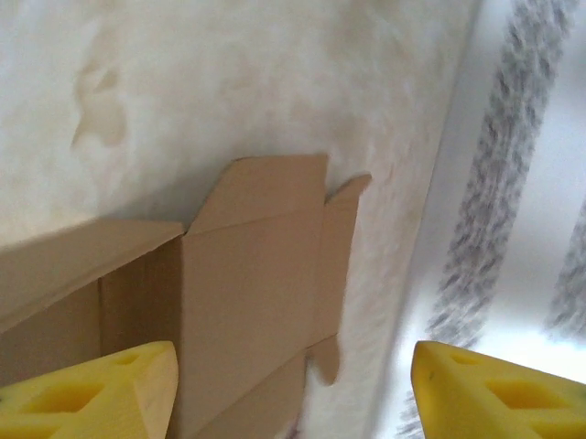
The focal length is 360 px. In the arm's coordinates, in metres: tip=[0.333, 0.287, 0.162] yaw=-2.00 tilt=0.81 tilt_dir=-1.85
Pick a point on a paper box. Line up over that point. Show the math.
Paper box: pixel (243, 288)
Where the gripper would land: (126, 249)
Gap right in the picture ≈ 0.075 m
Gap up in the picture ≈ -0.057 m
Picture right, in the arm's axes = (cos(yaw), sin(yaw)) = (cos(-2.00), sin(-2.00)) = (-0.416, -0.909)
Picture up, in the arm's axes = (-sin(yaw), cos(yaw)) = (0.909, -0.416)
Move = gap right · picture right + gap up · picture up = 0.075 · (-0.416, -0.909) + (-0.057) · (0.909, -0.416) = (-0.083, -0.044) m
Target = tip + move = (0.333, 0.287) + (-0.083, -0.044) = (0.250, 0.243) m
Length of the move = √((-0.083)² + (-0.044)²) = 0.094 m
Lined up before moving (within 0.02 m)? 0.094 ≥ 0.02, so no
